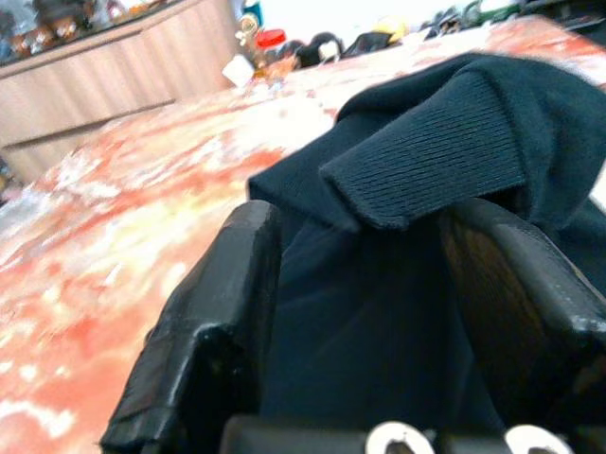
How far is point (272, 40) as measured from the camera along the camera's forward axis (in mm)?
1106

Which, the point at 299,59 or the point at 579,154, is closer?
the point at 579,154

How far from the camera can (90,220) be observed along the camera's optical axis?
0.461 m

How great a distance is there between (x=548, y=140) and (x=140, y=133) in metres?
0.724

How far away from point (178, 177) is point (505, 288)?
469mm

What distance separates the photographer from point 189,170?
0.493 m

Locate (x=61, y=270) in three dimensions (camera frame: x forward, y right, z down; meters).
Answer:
(0.383, -0.247, 0.053)

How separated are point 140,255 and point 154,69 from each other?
0.617 m

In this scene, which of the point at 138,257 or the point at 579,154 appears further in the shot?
the point at 138,257

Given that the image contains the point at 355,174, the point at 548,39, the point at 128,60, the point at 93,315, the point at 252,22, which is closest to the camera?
the point at 355,174

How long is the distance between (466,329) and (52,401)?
280 millimetres

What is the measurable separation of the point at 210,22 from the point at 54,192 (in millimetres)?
693

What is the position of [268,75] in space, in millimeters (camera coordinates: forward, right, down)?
(1163, -110, -441)

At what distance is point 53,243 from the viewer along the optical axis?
0.442 metres

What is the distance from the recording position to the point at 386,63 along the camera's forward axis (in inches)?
24.77

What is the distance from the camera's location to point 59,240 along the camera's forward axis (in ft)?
1.447

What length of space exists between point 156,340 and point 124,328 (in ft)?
0.856

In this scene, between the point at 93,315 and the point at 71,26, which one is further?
the point at 71,26

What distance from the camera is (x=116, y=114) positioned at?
903mm

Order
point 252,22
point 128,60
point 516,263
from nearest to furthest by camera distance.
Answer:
point 516,263 → point 128,60 → point 252,22

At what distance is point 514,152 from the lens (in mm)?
93

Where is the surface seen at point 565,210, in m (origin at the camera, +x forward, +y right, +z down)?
(0.101, 0.069, -0.002)

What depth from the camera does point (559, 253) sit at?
0.218ft
